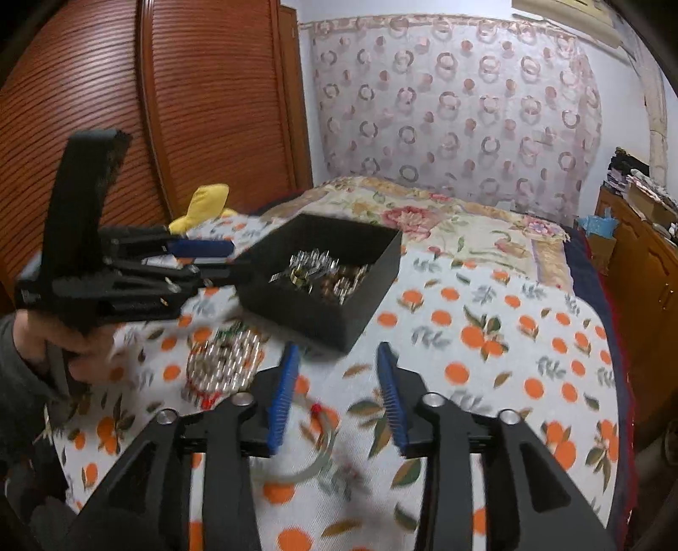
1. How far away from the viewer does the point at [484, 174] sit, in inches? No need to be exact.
64 inches.
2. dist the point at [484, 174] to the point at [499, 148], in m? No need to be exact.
0.25 metres.
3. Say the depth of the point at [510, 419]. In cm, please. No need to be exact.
6 centimetres.
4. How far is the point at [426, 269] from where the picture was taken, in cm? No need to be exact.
30 centimetres.
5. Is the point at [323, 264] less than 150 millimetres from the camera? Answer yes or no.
No.
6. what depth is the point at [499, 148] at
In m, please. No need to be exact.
1.44 metres.
